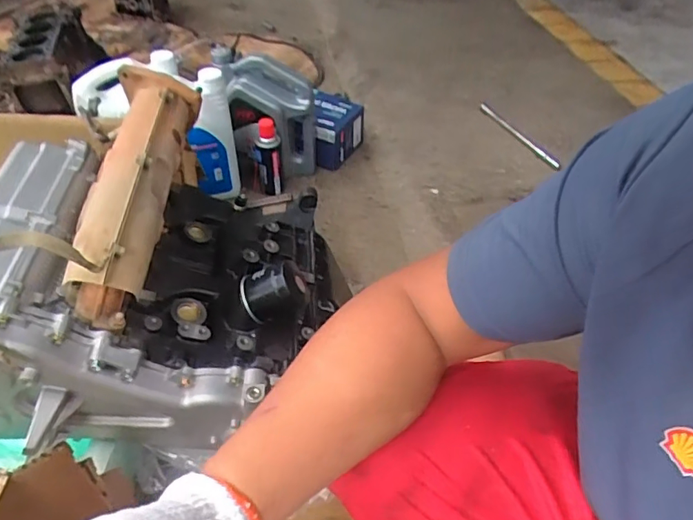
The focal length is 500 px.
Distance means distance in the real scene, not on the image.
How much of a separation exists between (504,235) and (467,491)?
20.7 centimetres

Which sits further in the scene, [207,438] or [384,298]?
[207,438]

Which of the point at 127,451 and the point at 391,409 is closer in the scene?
the point at 391,409

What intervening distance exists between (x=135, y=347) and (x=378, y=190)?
78.7 centimetres

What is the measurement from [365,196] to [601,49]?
3.387ft

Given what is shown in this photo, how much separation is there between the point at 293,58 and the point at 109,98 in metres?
0.942

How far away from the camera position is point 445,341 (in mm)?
373

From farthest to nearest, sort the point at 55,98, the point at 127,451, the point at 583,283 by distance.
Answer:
the point at 55,98 > the point at 127,451 > the point at 583,283

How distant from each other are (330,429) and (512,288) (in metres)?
0.146

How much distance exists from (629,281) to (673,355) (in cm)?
4.5

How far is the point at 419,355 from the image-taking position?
14.31 inches

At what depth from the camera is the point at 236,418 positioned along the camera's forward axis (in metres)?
0.611

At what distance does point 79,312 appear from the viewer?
57.1 centimetres

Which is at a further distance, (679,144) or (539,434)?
(539,434)

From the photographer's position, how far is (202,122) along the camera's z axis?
3.555ft

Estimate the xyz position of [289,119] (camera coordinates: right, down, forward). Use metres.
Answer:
(-0.133, -0.330, 1.183)

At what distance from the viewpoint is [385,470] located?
380 mm

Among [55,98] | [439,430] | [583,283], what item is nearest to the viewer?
[583,283]

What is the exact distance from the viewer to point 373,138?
1397mm

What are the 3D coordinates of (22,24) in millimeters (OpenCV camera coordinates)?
(-889, -646, 1384)

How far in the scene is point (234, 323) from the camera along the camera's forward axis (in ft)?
2.161

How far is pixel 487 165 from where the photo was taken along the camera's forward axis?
1244mm

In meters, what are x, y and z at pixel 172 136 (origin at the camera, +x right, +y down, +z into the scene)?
(-0.235, -0.166, 0.679)
